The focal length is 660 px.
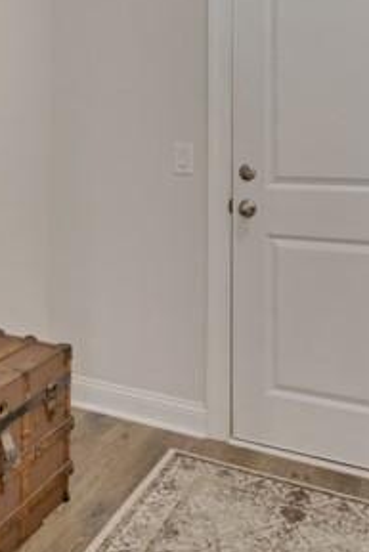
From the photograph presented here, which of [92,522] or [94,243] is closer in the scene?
[92,522]

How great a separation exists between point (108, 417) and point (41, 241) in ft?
2.58

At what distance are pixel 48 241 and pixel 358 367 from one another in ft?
4.43

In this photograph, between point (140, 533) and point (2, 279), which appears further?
point (2, 279)

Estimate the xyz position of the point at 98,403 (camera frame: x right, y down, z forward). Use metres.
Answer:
(-0.38, 0.53, 2.95)

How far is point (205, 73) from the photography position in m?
2.50

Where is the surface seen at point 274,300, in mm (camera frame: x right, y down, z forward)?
(328, 77, 2589)

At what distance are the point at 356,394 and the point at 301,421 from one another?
9.2 inches

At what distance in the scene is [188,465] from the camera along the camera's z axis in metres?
2.54

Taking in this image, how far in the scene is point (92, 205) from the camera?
2818 mm

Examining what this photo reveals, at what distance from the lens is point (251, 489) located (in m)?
2.41

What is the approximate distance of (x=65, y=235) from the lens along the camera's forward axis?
9.49 ft

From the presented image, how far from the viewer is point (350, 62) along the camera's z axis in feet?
7.52

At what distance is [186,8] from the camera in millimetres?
2476

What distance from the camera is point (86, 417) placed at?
2.89 meters

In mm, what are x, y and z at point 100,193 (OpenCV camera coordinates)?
(-363, -356, 2795)

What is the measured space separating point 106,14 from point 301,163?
103cm

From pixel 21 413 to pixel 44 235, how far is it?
109 centimetres

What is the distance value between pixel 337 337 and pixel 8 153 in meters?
1.43

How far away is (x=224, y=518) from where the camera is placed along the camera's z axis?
7.33 ft

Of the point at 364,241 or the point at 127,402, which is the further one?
the point at 127,402
